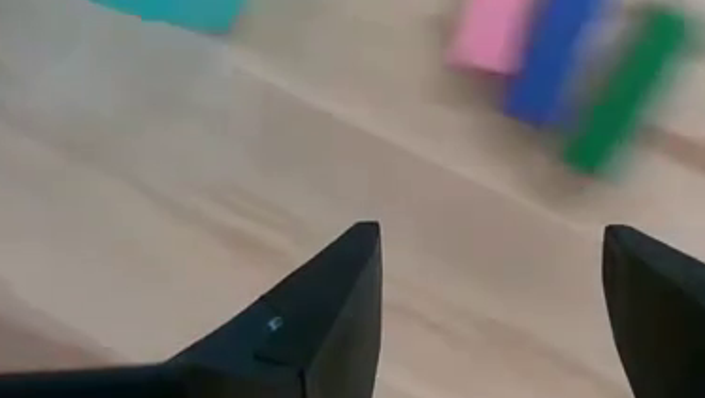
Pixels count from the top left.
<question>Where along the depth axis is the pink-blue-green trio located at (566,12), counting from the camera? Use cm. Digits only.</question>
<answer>23.1</answer>
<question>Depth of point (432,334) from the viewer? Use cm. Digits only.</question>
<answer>25.8</answer>
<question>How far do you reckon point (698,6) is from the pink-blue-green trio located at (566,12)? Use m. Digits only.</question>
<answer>0.058</answer>
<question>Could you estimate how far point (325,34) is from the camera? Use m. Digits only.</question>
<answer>0.271</answer>
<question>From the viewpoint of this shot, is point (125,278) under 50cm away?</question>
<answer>Yep.</answer>
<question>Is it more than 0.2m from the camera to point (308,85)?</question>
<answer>Yep.</answer>
